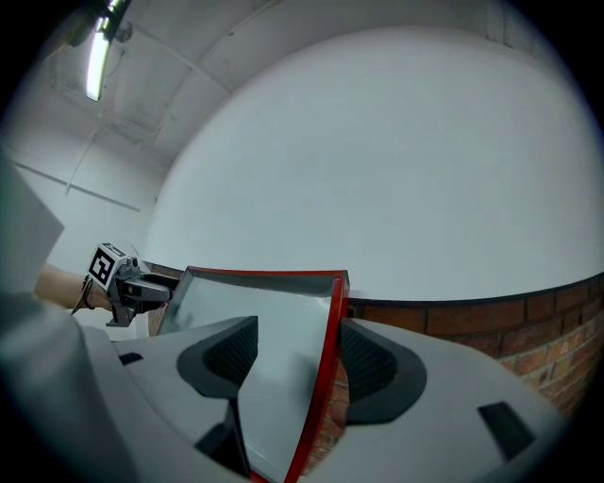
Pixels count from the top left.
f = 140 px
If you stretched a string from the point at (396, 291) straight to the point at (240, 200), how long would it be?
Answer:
0.321 m
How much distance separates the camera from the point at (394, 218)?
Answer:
0.141 m
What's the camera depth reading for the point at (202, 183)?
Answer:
0.474 m
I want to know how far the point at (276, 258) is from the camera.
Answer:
0.206 m
